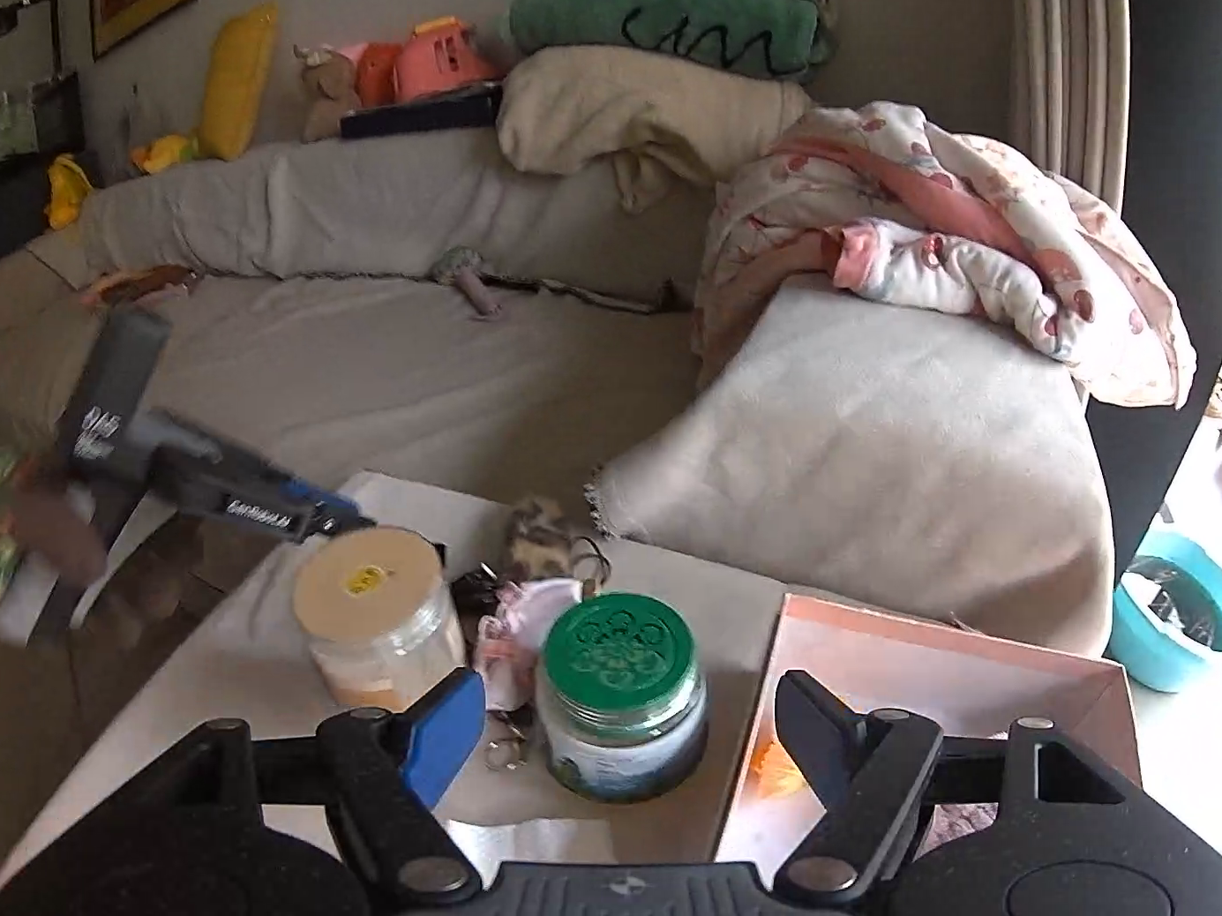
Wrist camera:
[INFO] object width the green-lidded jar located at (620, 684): 7 centimeters
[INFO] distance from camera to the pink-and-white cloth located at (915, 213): 45 centimeters
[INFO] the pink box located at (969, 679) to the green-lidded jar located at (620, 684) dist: 19 centimeters
